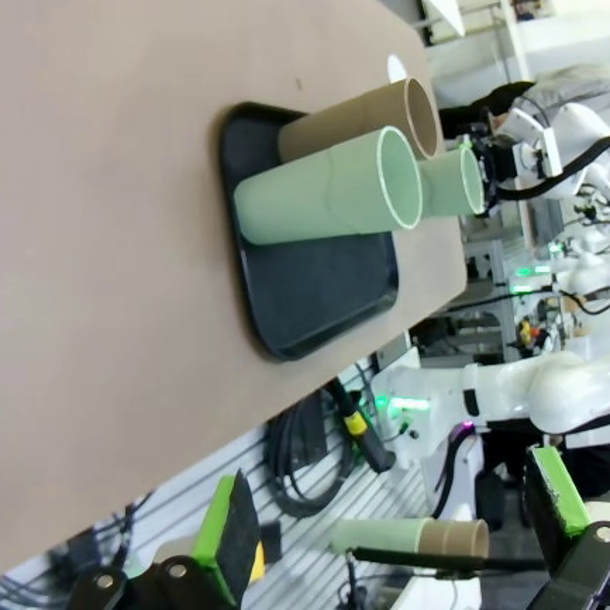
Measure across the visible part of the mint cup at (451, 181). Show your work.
Actual span ≈ 8.0 cm
Opposite edges: (450, 151), (454, 216)
Span in pixels = √((454 - 450)² + (216 - 151)²) = 65 px
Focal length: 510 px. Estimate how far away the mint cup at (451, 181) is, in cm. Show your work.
Depth = focal length · actual span / span in pixels = 510 · 8.0 / 65 = 62.8 cm
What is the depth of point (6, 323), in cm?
26.0
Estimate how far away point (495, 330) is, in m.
2.717
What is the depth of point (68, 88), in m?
0.311
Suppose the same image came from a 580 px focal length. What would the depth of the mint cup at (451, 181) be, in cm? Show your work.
Depth = focal length · actual span / span in pixels = 580 · 8.0 / 65 = 71.4 cm
